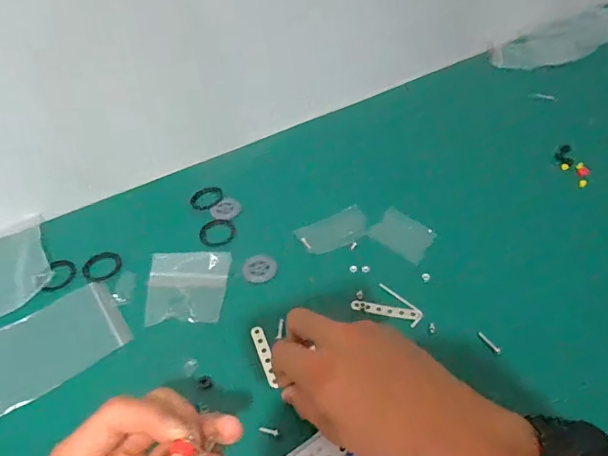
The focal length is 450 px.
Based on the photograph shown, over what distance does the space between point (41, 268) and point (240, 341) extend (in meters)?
0.223

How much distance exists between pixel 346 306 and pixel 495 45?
510 mm

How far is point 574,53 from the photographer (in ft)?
2.148

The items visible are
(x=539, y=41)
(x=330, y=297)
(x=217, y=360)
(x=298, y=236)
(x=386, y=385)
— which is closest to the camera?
(x=386, y=385)

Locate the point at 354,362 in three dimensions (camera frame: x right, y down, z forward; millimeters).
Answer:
(31, 82, 276)

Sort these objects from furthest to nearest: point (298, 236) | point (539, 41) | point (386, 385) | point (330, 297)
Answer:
point (539, 41) > point (298, 236) > point (330, 297) > point (386, 385)

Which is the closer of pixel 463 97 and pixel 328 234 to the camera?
pixel 328 234

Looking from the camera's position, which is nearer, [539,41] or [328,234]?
[328,234]

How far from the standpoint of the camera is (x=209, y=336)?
0.393 metres

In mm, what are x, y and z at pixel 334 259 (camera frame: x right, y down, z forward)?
(29, 31, 445)

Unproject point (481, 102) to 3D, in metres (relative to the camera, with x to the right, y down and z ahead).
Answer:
(0.277, -0.196, 0.716)

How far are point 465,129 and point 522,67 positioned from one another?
11.7cm

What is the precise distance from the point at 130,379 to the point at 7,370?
10.9cm

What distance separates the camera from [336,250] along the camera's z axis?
45.0 cm

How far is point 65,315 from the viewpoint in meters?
0.417

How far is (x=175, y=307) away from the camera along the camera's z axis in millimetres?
409

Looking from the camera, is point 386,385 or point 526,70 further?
point 526,70

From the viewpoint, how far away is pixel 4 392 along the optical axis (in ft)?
1.192

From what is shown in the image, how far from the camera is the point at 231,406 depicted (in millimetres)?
349

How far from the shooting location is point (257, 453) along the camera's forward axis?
327 mm

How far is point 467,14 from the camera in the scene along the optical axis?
0.690m

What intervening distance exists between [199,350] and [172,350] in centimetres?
2.3

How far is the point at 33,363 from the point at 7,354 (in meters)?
0.027
